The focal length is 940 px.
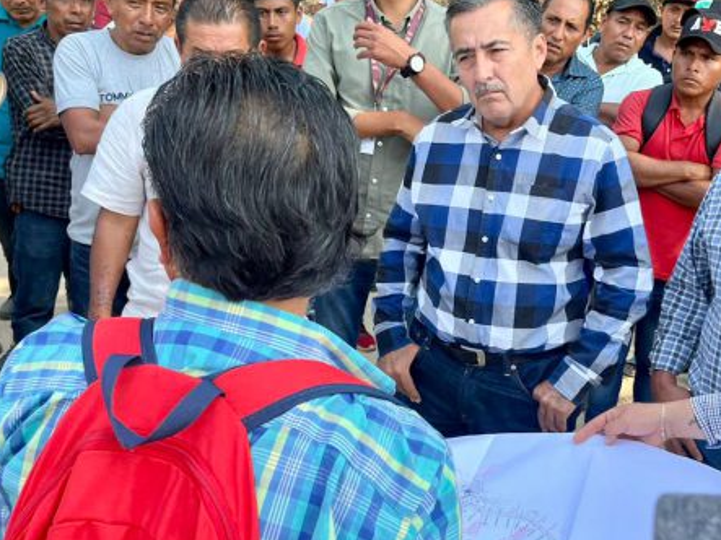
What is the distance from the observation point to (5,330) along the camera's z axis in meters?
5.97

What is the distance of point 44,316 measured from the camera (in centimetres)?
479

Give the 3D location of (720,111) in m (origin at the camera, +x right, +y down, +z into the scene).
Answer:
(1.63, -0.72, 4.18)

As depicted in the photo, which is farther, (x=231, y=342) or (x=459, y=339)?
(x=459, y=339)

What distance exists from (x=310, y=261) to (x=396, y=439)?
0.27m

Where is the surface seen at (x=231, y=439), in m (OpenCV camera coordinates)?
(-0.15, 0.20, 1.11)

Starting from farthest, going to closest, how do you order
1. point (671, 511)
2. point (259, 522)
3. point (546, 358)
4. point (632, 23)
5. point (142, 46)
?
point (632, 23), point (142, 46), point (546, 358), point (259, 522), point (671, 511)

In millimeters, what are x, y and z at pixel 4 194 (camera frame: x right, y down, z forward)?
(-2003, -425, 5413)

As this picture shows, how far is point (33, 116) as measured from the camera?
449 centimetres

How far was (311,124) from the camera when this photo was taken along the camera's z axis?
4.17 ft

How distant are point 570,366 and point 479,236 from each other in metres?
0.50

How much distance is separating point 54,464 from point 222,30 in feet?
7.55

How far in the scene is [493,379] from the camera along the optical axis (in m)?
2.98

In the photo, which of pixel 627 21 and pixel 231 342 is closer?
pixel 231 342

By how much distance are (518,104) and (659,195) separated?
1.59m

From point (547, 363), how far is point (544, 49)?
105 centimetres

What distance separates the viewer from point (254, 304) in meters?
1.29

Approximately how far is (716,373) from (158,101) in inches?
73.1

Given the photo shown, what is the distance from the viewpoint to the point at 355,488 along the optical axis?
116cm

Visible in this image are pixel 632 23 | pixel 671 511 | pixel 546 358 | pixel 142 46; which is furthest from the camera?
pixel 632 23

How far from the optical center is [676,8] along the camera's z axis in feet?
19.5

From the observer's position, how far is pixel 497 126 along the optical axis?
2964 millimetres

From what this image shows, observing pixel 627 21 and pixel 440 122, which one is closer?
pixel 440 122
